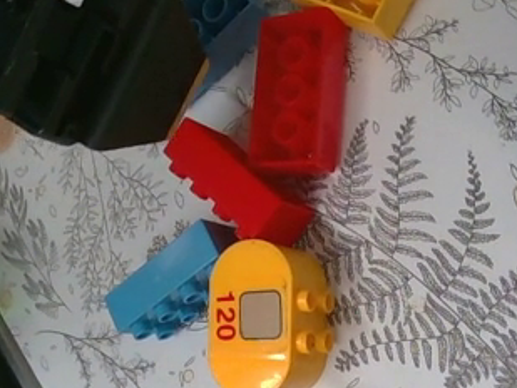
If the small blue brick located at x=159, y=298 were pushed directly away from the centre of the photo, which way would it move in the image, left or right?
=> left
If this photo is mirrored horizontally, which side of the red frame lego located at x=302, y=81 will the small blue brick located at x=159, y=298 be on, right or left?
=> right
